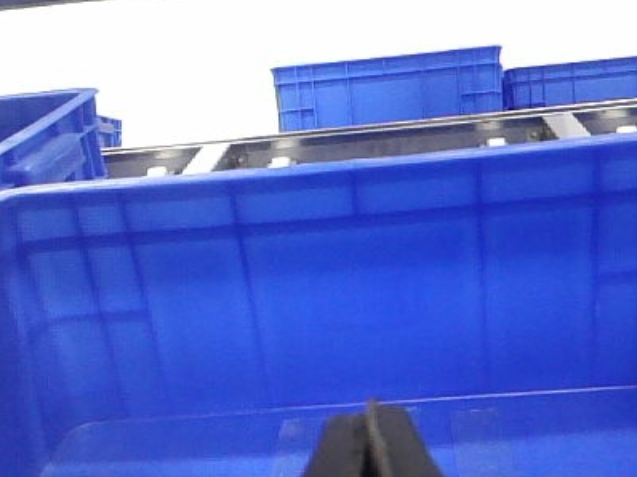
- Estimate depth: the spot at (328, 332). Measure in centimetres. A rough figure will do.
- 48 centimetres.
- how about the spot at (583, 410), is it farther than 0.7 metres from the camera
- No.
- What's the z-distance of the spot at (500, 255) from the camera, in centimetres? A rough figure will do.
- 45 centimetres.
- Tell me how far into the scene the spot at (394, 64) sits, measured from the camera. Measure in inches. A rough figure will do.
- 58 inches.
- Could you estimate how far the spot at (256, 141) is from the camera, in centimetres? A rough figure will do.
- 114 centimetres.
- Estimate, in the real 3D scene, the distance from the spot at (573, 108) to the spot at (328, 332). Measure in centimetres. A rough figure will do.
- 77 centimetres.
